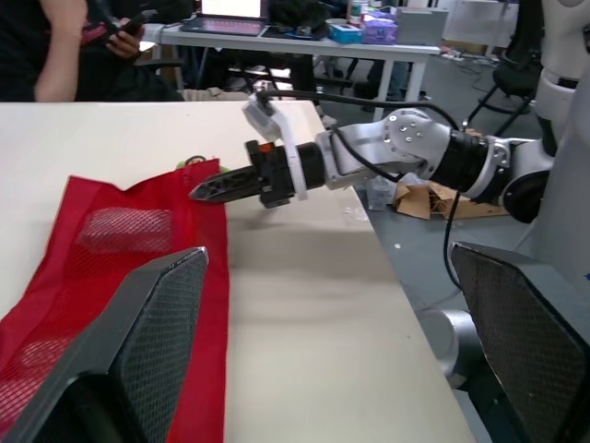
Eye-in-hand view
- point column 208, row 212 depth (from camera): 14.3 inches
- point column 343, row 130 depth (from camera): 13.9 inches
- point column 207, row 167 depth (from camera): 15.5 inches
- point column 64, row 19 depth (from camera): 32.7 inches
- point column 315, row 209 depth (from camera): 16.6 inches
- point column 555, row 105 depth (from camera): 11.9 inches
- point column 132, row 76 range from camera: 39.0 inches
